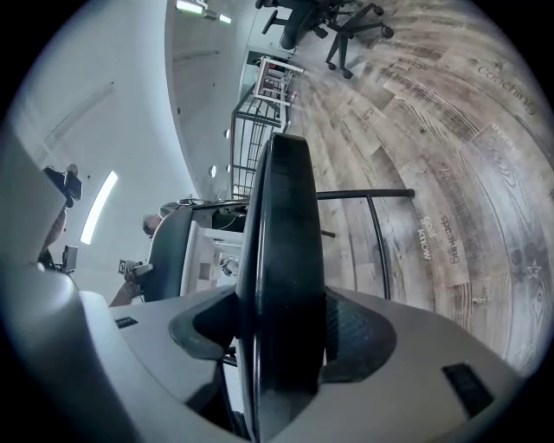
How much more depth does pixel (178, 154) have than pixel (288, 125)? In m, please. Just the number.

0.38

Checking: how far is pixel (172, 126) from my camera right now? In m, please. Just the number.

1.75

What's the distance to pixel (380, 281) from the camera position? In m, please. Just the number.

0.37

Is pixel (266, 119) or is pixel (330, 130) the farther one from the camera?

pixel (266, 119)

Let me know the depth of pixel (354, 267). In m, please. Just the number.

0.51

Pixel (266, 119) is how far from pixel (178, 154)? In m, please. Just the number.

2.11

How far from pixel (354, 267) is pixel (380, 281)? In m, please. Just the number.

0.14

